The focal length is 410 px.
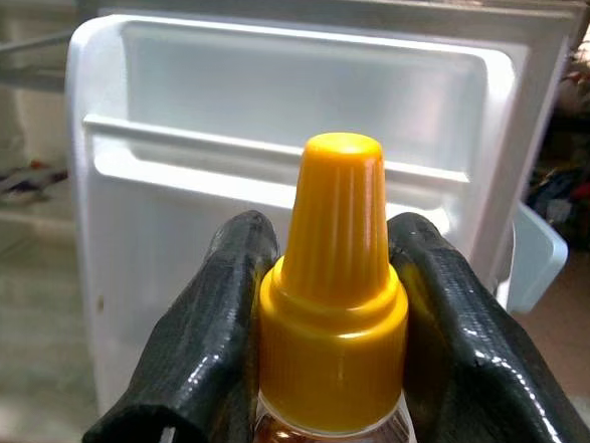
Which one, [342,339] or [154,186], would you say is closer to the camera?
[342,339]

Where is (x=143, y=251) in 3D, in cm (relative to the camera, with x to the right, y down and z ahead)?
(-17.0, 3.4, 45.2)

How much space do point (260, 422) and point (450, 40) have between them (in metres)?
0.336

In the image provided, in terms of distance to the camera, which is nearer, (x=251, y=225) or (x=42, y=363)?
(x=251, y=225)

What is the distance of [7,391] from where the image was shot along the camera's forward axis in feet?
2.881

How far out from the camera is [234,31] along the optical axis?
0.346 m

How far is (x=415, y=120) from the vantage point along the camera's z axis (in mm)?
336

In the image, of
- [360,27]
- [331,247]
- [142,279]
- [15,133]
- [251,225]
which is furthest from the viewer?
[15,133]

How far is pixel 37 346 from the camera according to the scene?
0.862 metres

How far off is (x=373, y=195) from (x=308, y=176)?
1.1 cm

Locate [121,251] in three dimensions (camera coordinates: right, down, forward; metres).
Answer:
(-0.185, 0.032, 0.429)

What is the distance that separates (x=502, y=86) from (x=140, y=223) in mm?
362

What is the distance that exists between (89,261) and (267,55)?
263 mm

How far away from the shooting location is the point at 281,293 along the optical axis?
6.9 cm

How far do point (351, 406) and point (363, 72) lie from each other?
30.9cm

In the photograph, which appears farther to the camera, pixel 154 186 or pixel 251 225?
pixel 154 186

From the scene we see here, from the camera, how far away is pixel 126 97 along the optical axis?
39.7 centimetres

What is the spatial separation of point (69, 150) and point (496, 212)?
385 millimetres

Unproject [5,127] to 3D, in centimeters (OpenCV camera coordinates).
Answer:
(-61.1, -20.0, 84.4)

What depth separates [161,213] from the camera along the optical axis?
417 mm

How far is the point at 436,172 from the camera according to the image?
0.312m

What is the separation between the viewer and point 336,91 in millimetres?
344

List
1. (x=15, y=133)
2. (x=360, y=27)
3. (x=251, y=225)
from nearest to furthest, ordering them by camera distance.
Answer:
(x=251, y=225) < (x=360, y=27) < (x=15, y=133)
